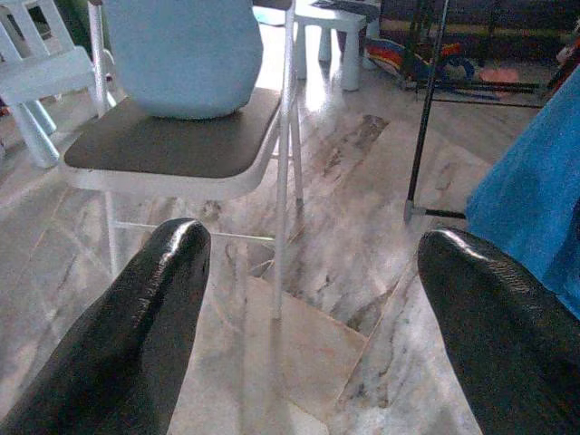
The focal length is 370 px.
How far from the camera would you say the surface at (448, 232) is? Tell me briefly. Roughly 9.5 cm from the viewpoint.
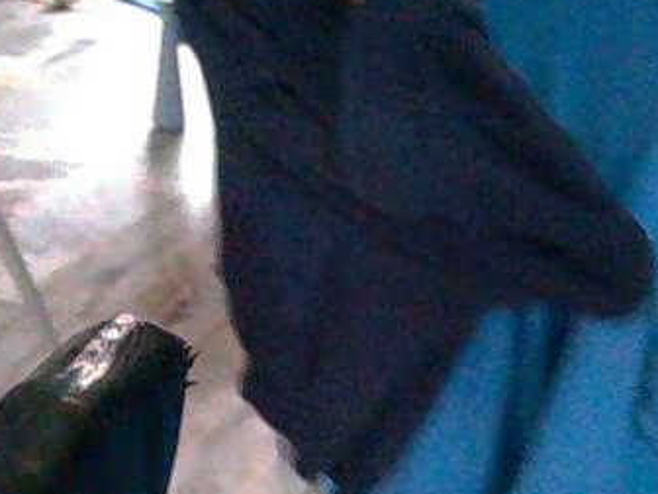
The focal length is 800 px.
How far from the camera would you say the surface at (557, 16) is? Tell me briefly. Roughly 42.9 cm from the viewpoint.
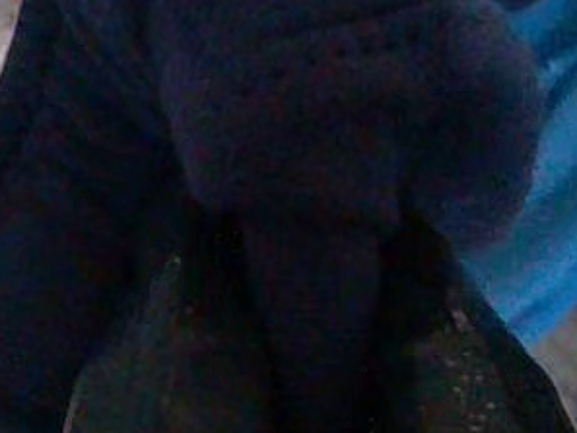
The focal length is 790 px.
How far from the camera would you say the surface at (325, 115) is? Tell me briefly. Roughly 6.6 cm from the viewpoint.
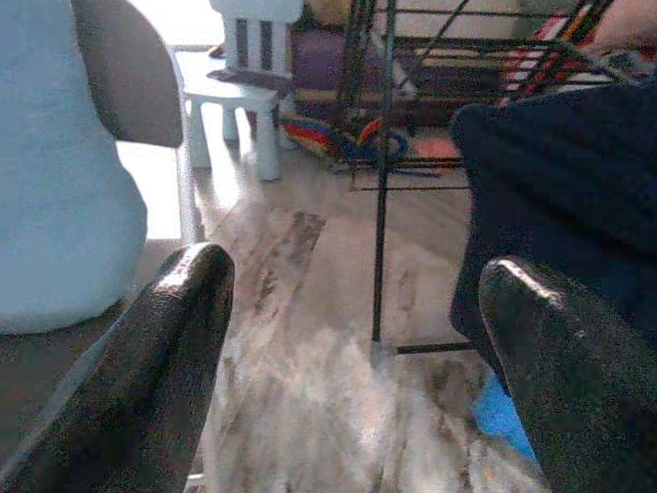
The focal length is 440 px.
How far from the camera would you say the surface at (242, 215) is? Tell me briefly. Roughly 131.8 cm from the viewpoint.
